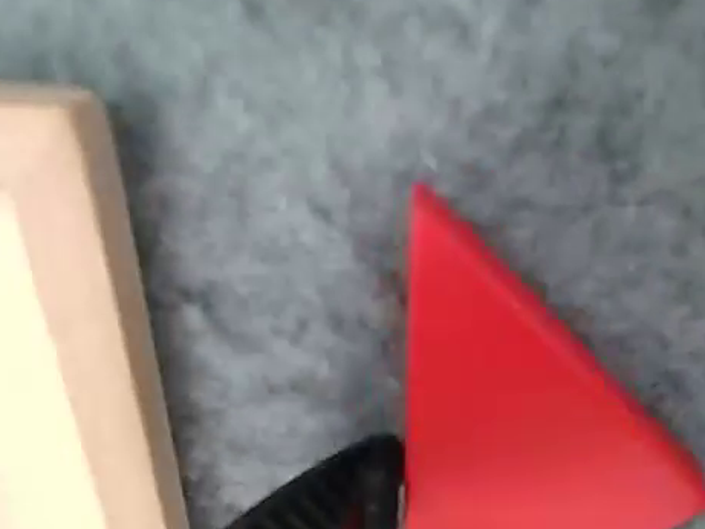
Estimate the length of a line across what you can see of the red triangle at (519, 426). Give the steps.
True size ~ 4.1 cm
Edge pixels: (406, 425), (663, 429)
Size in pixels = sqrt((663 - 406)**2 + (429 - 425)**2) = 257 px
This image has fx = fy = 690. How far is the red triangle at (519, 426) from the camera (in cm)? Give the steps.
Depth = focal length * true size / size in pixels = 690 * 4.1 / 257 = 11.0 cm
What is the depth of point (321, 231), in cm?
9.8
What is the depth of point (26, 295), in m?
0.103
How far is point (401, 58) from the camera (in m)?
0.085
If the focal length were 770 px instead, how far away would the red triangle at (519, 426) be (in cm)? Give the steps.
Depth = focal length * true size / size in pixels = 770 * 4.1 / 257 = 12.3 cm
